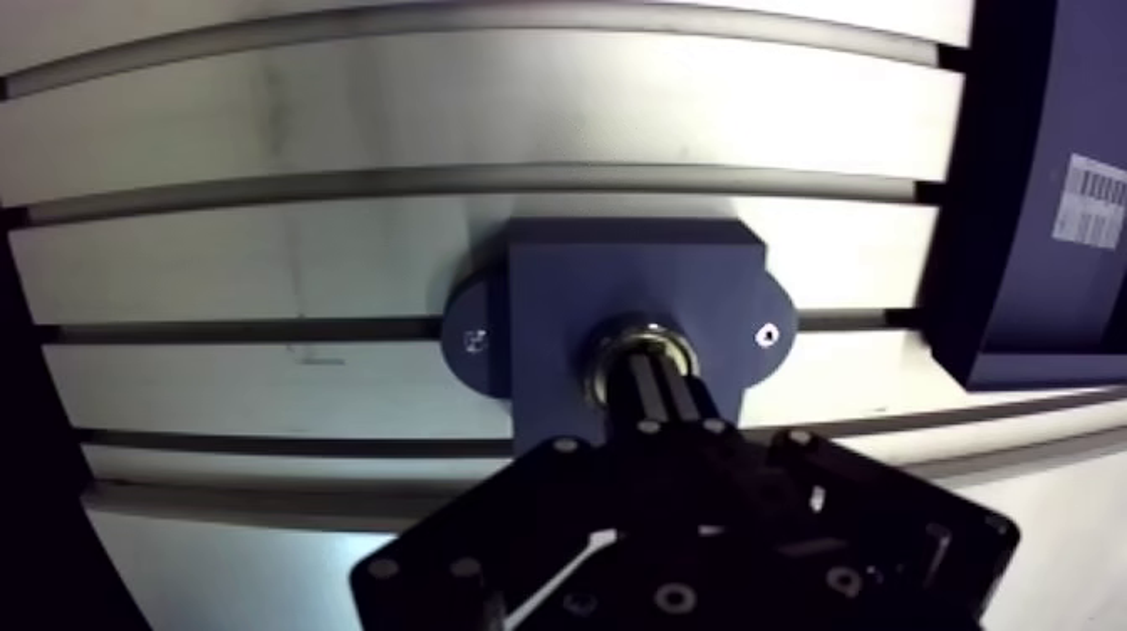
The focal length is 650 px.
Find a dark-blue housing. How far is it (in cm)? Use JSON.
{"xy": [571, 277], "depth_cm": 17.9}
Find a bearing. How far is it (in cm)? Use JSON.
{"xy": [643, 333], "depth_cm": 18.0}
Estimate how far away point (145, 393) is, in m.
0.22
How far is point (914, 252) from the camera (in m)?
0.21
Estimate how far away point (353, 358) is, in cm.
21.5
